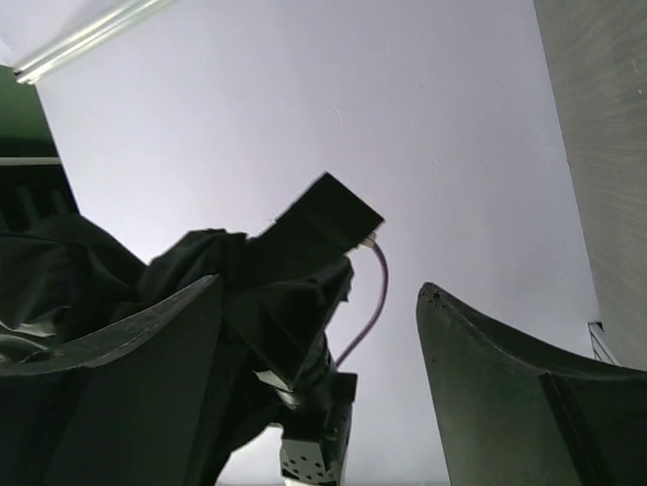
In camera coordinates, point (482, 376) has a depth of 3.5 in.
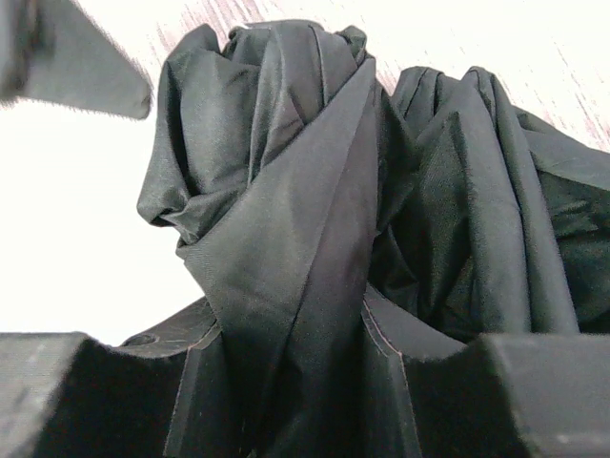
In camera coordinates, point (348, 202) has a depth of 3.1 in.
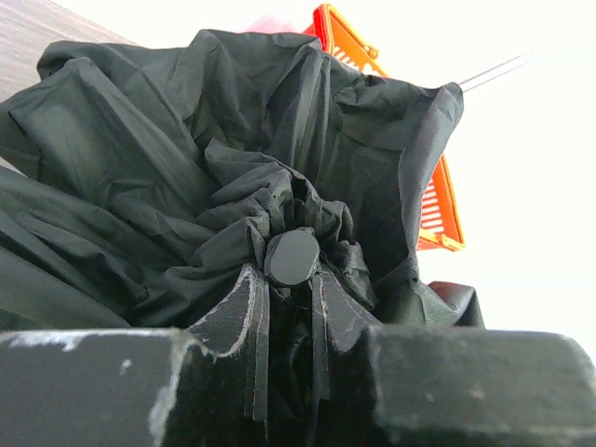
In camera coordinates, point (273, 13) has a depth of 22.3 in.
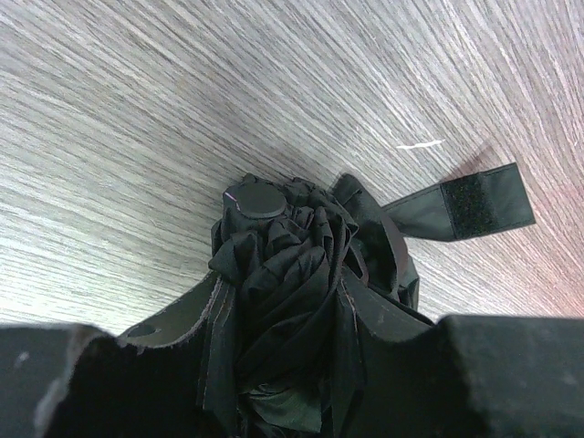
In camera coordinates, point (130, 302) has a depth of 5.7 in.
